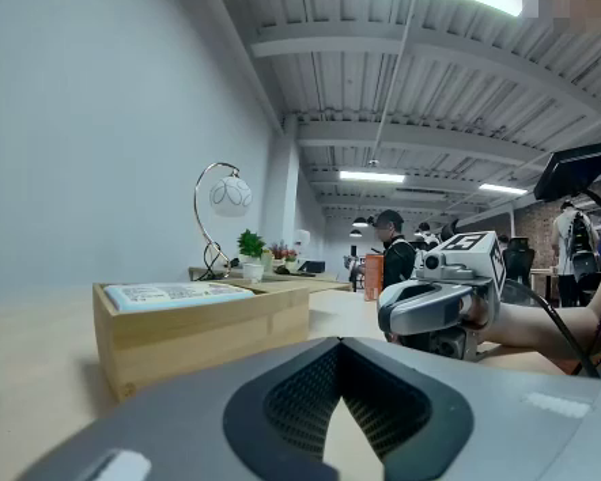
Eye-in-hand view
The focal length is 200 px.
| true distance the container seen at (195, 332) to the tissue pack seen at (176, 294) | 0.05 meters |
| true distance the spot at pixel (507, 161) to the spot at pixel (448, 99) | 1.55 meters |
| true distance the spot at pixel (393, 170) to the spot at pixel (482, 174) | 1.97 meters |
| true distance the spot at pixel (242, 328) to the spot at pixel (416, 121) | 3.39 meters |
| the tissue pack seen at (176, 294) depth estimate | 0.17 meters |
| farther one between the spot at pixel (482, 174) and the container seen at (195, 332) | the spot at pixel (482, 174) |
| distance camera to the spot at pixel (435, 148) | 2.49 meters |
